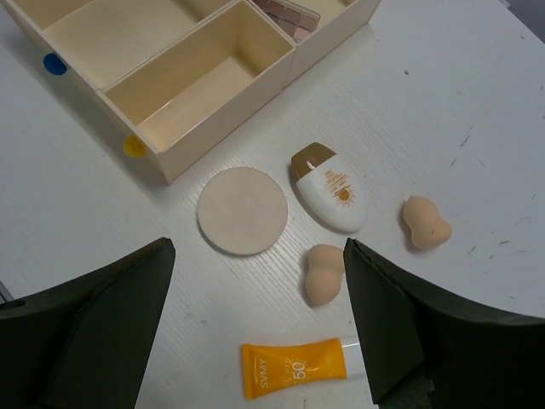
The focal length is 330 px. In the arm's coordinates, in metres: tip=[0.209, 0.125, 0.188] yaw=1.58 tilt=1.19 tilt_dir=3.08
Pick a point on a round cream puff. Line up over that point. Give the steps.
Round cream puff: pixel (243, 209)
Where the gripper would land: (236, 281)
Gap right in the image ≈ 0.004 m
Gap up in the image ≈ 0.069 m
Image right, in the arm's axes = (cos(yaw), sin(yaw)) = (cos(1.58), sin(1.58)) = (-0.009, 1.000)
Image up, in the arm's axes = (-sin(yaw), cos(yaw)) = (-1.000, -0.009)
Move = gap right × image right + gap up × image up = 0.004 × (-0.009, 1.000) + 0.069 × (-1.000, -0.009) = (-0.069, 0.003) m
Target = tip + move = (0.209, 0.125) + (-0.069, 0.003) = (0.140, 0.128) m
Length of the move = √((-0.069)² + 0.003²) = 0.069 m
Lined up before the move (within 0.02 m)? 0.069 ≥ 0.02, so no
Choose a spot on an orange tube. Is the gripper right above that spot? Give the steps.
Orange tube: pixel (295, 365)
Where the gripper would land: (236, 281)
Gap right in the image ≈ 0.050 m
Gap up in the image ≈ -0.071 m
Image right, in the arm's axes = (cos(yaw), sin(yaw)) = (cos(1.58), sin(1.58)) = (-0.009, 1.000)
Image up, in the arm's axes = (-sin(yaw), cos(yaw)) = (-1.000, -0.009)
Move = gap right × image right + gap up × image up = 0.050 × (-0.009, 1.000) + (-0.071) × (-1.000, -0.009) = (0.071, 0.051) m
Target = tip + move = (0.209, 0.125) + (0.071, 0.051) = (0.280, 0.176) m
Length of the move = √(0.071² + 0.051²) = 0.087 m
Lined up (within 0.02 m)? 0.087 ≥ 0.02, so no
